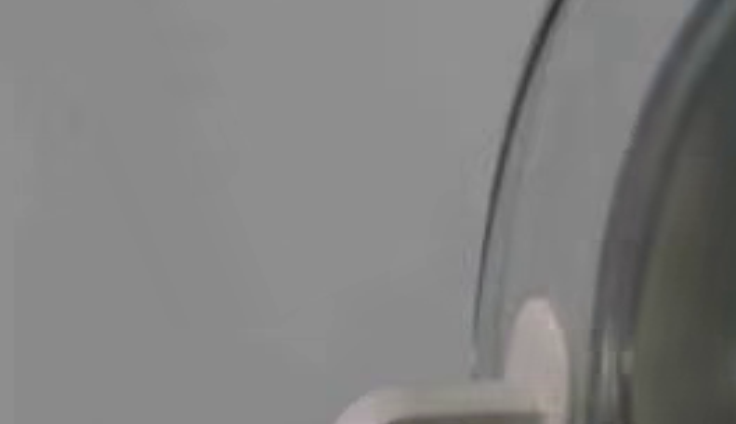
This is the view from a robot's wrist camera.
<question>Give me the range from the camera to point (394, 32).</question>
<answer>0.524 m</answer>
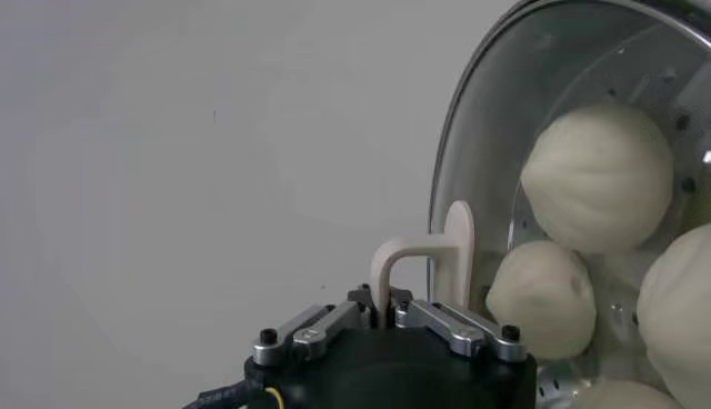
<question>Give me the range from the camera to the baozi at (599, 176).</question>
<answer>0.175 m</answer>
